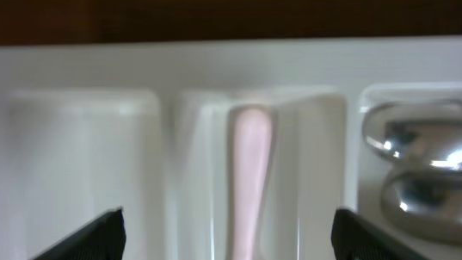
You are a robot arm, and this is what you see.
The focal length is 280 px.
Q: hmm, the shiny metal spoon @ <442, 206>... left of my hand or right? Tell me briefly.
A: Should be right.
Q: Is the utensil @ <253, 123> positioned less than 0.1 m from the arm's fingertips? True or false?
A: True.
Q: Along the direction of approach, how far does the shiny metal spoon @ <442, 206> lie ahead of the tips? Roughly is fine. Tell me briefly.
A: About 0.05 m.
